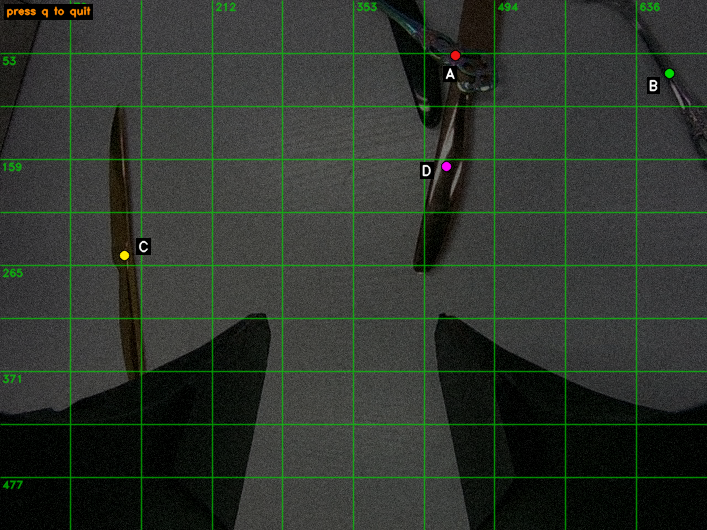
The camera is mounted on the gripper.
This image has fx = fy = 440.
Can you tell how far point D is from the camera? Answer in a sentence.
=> The camera is 21.9 centimeters from point D.
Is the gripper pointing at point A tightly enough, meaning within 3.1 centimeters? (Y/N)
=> N
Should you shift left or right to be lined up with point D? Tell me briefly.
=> From what I can see, right.
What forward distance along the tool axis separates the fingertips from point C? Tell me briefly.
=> Point C: 13.6 centimeters.
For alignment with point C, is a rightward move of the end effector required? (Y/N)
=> N
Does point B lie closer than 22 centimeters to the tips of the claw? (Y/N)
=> Y
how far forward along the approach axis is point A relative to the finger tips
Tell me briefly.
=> Looks like 13.3 centimeters.
